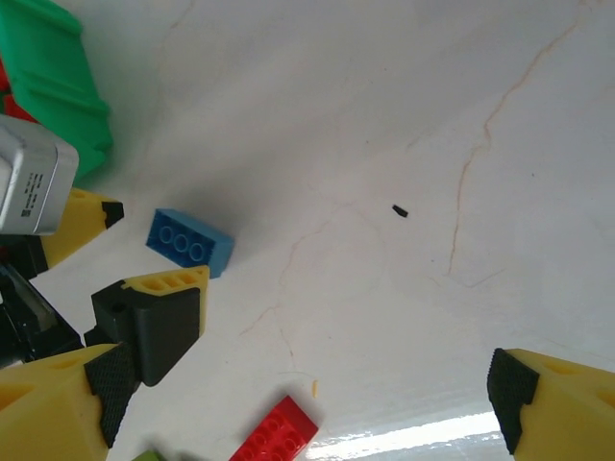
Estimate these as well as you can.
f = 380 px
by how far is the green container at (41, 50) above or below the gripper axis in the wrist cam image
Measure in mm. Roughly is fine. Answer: 66 millimeters up
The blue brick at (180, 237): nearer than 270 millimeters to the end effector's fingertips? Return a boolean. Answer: true
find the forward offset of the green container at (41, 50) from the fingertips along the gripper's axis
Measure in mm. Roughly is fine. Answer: 268 millimeters
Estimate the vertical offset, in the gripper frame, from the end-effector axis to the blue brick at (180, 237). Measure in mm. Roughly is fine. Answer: 59 millimeters down
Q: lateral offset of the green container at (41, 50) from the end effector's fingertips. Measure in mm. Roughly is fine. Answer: 220 millimeters left
